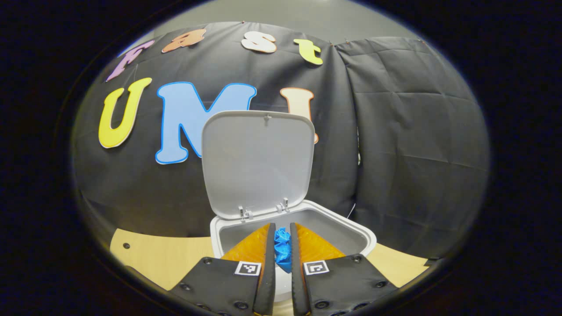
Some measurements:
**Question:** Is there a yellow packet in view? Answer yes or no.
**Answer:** no

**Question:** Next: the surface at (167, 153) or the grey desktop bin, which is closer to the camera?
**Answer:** grey desktop bin

